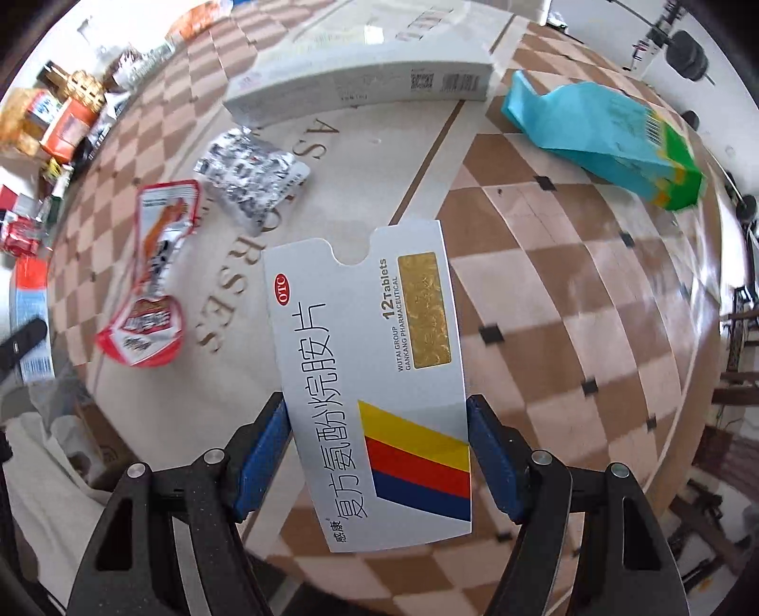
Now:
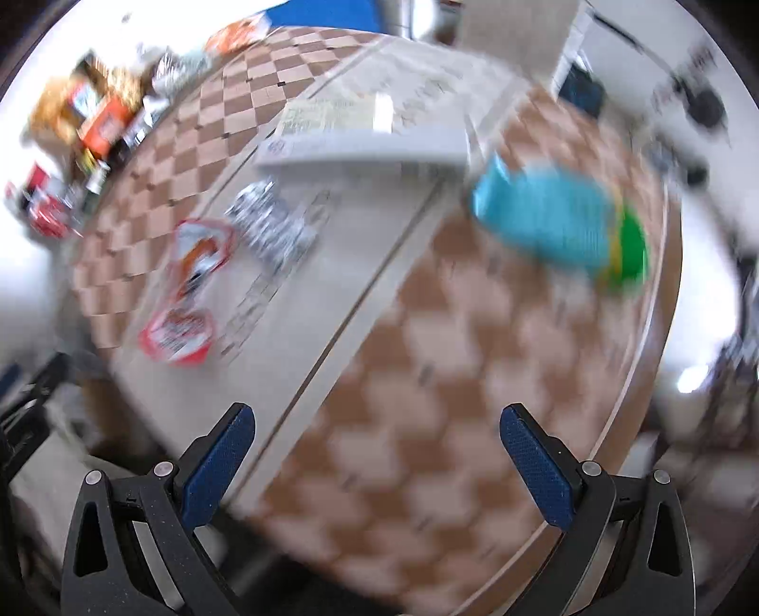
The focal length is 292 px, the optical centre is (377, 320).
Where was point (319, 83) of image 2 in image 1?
[294, 33]
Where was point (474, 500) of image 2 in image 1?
hidden
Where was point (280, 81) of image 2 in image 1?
[250, 41]
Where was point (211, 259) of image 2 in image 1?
[178, 228]
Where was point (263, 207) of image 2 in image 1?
[239, 149]
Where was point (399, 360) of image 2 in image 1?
hidden
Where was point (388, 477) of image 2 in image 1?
hidden
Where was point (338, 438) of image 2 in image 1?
hidden
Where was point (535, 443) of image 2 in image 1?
on the gripper
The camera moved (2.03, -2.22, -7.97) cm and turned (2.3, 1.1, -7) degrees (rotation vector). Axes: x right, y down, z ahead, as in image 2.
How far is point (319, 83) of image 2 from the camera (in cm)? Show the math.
In image 1: (294, 33)
Lens distortion: too large to triangulate
Depth ≈ 30.2 cm
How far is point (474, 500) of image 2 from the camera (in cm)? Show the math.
In image 1: hidden, so can't triangulate
Depth ≈ 22.3 cm
